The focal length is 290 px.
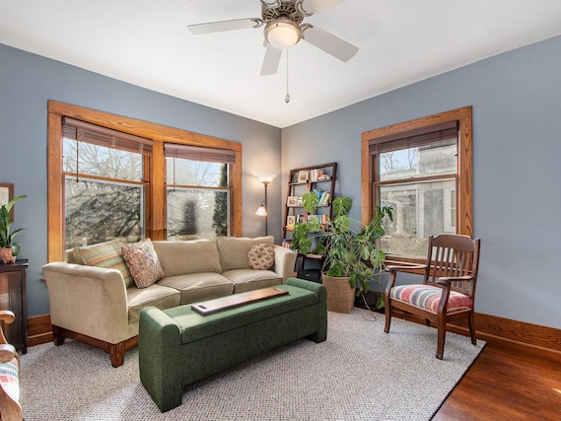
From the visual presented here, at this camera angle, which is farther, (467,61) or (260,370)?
(467,61)

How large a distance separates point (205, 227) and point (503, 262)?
11.9ft

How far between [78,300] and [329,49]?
9.37 feet

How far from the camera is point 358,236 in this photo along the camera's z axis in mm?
3707

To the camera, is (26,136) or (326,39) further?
(26,136)

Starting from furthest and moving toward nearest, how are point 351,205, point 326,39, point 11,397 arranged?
point 351,205 > point 326,39 > point 11,397

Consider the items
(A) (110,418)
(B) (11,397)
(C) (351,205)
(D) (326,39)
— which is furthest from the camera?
(C) (351,205)

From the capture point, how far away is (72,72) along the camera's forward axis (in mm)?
3008

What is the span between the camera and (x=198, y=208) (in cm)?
431

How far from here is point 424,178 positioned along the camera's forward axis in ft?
11.3

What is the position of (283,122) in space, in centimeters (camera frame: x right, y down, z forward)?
(5, -149, 492)

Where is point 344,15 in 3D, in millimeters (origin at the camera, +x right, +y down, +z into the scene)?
(497, -1517, 2259)

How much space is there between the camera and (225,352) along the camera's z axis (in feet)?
6.84

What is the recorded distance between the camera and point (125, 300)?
2.35m

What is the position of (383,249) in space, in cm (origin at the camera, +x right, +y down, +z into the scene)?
(135, 52, 384)

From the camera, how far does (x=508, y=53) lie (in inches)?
109

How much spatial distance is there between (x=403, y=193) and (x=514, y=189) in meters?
1.14

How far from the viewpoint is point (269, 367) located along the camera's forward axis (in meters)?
2.30

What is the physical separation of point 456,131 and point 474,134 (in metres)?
0.19

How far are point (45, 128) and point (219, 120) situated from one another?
2.10m

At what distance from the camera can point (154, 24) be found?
2369mm

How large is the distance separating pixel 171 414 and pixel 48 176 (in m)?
2.54

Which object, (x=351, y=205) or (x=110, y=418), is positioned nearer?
(x=110, y=418)
